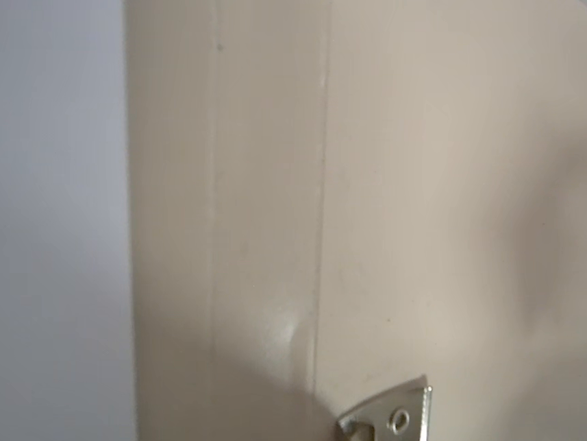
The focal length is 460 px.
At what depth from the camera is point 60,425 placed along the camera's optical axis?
6.8 centimetres

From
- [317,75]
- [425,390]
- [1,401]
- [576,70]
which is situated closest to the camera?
[1,401]

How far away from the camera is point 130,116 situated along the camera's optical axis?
0.225 feet

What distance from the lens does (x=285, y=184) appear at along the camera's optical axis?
0.273 ft

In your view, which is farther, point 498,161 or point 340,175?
point 498,161

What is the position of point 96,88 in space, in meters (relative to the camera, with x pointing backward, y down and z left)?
(-0.068, -0.017, 0.026)

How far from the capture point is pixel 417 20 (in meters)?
0.10

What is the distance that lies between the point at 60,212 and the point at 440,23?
85 mm

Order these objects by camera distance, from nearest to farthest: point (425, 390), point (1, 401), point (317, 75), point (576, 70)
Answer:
point (1, 401) < point (317, 75) < point (425, 390) < point (576, 70)

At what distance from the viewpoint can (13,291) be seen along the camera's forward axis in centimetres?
6.4

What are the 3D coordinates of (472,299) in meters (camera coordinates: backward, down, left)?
(-0.120, 0.020, -0.049)

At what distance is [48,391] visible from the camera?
67 millimetres

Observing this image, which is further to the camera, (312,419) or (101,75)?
(312,419)

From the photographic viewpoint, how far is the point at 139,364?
73 millimetres

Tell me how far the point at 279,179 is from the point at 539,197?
0.318 ft

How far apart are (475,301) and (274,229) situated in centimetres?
6.9

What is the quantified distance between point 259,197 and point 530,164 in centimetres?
9.4

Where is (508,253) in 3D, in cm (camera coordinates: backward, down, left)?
(-12.9, 0.9, -6.4)

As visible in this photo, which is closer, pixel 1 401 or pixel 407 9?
pixel 1 401

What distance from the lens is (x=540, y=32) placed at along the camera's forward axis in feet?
0.43

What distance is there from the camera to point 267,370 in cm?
8.4
